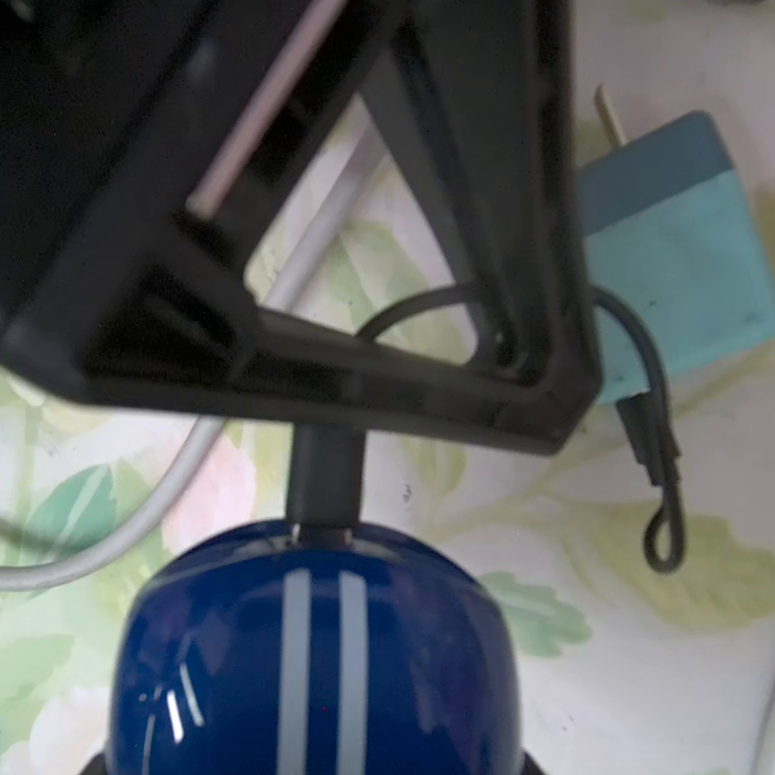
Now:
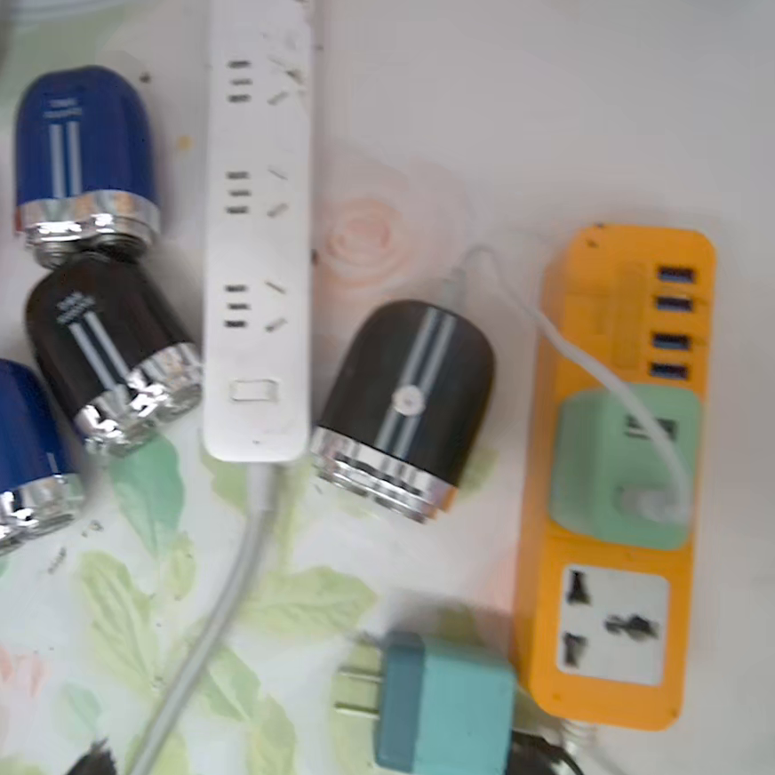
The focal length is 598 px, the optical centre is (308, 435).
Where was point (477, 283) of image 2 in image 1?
out of view
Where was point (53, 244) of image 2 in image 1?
out of view
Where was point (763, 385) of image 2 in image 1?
out of view
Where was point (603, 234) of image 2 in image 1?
out of view
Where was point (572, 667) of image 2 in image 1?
out of view
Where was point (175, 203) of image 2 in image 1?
out of view
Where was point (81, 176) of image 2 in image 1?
out of view
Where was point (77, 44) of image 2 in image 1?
out of view
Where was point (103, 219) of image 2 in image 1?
out of view
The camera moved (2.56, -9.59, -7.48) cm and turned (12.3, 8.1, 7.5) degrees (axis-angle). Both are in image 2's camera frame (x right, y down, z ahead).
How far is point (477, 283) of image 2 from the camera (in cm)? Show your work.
In image 1: out of view, so can't triangulate
Depth ≈ 24.2 cm
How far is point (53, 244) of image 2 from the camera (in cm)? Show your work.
In image 1: out of view, so can't triangulate
Depth ≈ 22.9 cm
